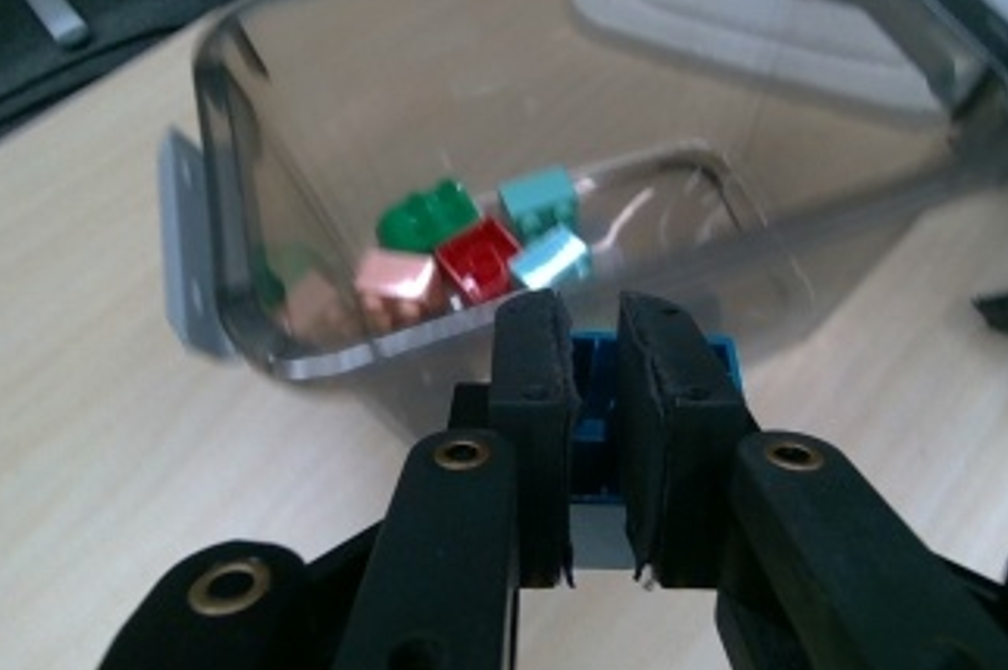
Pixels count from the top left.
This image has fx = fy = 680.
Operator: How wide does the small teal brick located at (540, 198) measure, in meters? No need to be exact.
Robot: Approximately 0.03 m.
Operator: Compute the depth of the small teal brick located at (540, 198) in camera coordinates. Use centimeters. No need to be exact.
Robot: Approximately 30 cm.
